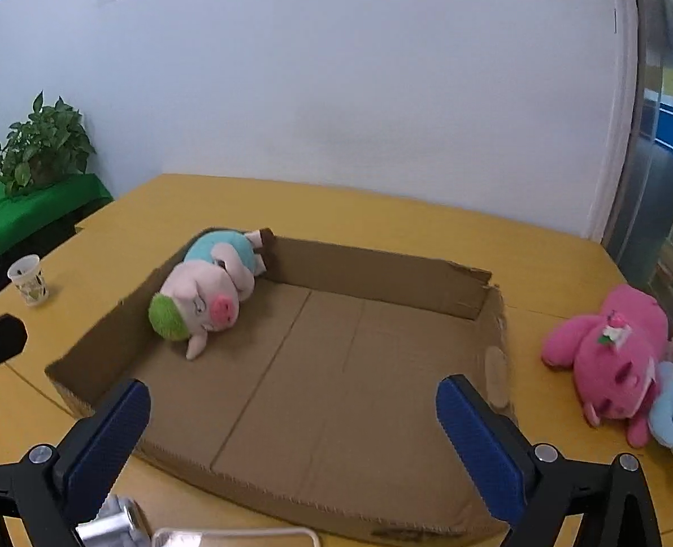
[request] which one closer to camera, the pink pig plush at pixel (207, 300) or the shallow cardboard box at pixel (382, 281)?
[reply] The pink pig plush.
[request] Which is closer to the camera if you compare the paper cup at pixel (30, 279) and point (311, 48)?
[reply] The paper cup at pixel (30, 279).
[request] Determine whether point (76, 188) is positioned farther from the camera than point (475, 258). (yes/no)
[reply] Yes.
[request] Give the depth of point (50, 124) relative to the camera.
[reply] 82.8 centimetres.
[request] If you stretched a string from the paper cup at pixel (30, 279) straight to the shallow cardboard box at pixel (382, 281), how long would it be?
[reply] 58.4 centimetres.
